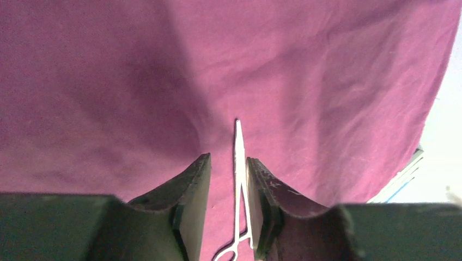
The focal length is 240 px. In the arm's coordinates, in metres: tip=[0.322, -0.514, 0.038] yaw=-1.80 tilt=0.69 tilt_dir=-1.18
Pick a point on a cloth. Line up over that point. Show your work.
Cloth: at (133, 74)
Where the gripper would land: (216, 151)
Error right in the image ≈ -0.043 m
Error up in the image ≈ 0.059 m
Image right, in the arm's axes = (cos(yaw), sin(yaw)) = (cos(-1.80), sin(-1.80)) = (-0.227, -0.974)
Image up, in the arm's axes = (-sin(yaw), cos(yaw)) = (0.974, -0.227)
Move = error right × image right + error up × image up = -0.043 × (-0.227, -0.974) + 0.059 × (0.974, -0.227) = (0.067, 0.028) m
Target = tip + move = (0.322, -0.514) + (0.067, 0.028) = (0.389, -0.486) m
Length of the move = √(0.067² + 0.028²) = 0.073 m
Lined up to begin with (within 0.02 m)? 0.073 ≥ 0.02, so no
